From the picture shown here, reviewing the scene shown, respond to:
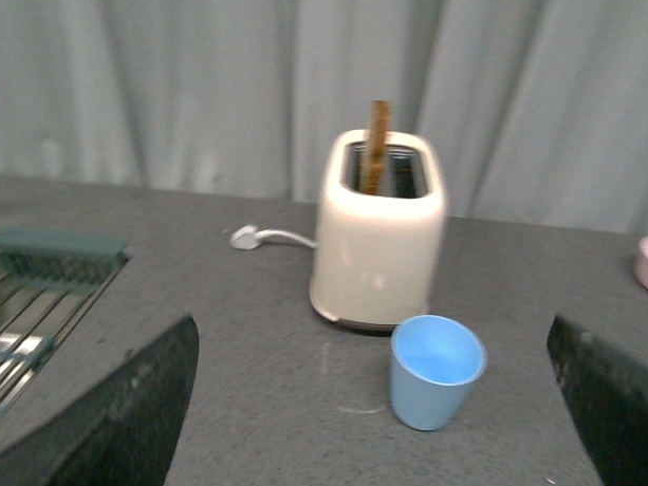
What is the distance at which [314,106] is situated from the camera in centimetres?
64.9

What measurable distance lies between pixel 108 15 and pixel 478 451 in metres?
0.725

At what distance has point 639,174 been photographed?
0.650 metres

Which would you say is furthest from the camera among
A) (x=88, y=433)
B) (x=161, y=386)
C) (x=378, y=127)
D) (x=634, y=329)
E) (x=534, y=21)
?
(x=534, y=21)

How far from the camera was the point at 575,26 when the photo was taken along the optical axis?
1.773 feet

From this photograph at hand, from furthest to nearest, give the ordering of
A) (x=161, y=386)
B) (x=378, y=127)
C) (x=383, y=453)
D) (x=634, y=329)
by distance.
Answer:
(x=634, y=329), (x=378, y=127), (x=383, y=453), (x=161, y=386)

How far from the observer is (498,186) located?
0.680 metres

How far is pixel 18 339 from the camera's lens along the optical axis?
487 mm

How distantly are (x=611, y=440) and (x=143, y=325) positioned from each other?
48.4 centimetres

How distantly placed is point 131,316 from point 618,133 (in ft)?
2.361

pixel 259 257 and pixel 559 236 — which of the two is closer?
pixel 259 257

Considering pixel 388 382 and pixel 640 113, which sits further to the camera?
pixel 640 113

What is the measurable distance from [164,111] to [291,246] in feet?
1.033

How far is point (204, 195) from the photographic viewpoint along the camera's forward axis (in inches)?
29.15

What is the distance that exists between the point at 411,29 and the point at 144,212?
1.620 feet

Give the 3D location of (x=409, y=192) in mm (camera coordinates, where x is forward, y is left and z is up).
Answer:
(506, -103, 60)

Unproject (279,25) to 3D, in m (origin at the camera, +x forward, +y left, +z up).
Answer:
(0.602, 0.063, 0.310)

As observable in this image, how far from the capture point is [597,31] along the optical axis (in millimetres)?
549

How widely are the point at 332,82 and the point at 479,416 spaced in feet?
1.586

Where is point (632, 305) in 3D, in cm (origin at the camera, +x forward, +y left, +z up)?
(55.2, -41.1, -8.4)

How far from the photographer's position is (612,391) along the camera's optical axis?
79 mm

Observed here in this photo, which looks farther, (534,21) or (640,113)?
(640,113)

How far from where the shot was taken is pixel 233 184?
748mm
